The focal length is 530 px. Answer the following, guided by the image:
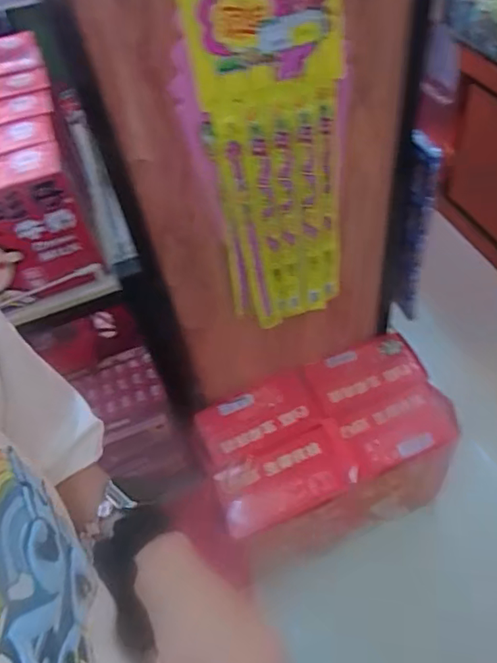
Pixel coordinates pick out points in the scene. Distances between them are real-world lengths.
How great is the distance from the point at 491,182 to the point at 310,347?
1.132m

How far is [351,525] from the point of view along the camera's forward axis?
130.2 centimetres

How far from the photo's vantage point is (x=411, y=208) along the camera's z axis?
3.263 ft

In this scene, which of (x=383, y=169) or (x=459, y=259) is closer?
(x=383, y=169)

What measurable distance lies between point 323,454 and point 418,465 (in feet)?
0.735

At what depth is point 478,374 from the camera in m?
2.326

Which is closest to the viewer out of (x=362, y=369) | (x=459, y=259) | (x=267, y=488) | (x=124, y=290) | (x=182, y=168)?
(x=182, y=168)

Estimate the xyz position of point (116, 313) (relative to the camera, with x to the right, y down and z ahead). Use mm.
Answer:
(-351, -54, 1438)

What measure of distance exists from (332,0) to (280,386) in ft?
2.823

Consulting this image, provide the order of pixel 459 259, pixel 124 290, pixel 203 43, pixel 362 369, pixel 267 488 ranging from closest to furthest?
1. pixel 203 43
2. pixel 124 290
3. pixel 267 488
4. pixel 362 369
5. pixel 459 259

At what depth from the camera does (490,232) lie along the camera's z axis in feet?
6.332

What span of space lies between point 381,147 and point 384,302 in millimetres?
559

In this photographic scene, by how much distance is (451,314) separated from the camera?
82.07 inches

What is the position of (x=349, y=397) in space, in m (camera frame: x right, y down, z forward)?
(0.236, 0.149, 1.246)

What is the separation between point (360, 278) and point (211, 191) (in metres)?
0.577

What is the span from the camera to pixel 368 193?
3.167ft

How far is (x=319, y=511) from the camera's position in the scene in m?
1.125

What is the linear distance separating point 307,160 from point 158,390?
71.8cm

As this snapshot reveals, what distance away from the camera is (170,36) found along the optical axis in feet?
1.855

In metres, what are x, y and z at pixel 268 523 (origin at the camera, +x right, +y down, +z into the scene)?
(0.042, 0.381, 1.123)

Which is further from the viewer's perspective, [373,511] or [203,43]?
[373,511]

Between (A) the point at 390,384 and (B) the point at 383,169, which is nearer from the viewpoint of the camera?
(B) the point at 383,169

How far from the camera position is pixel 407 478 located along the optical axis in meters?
1.229
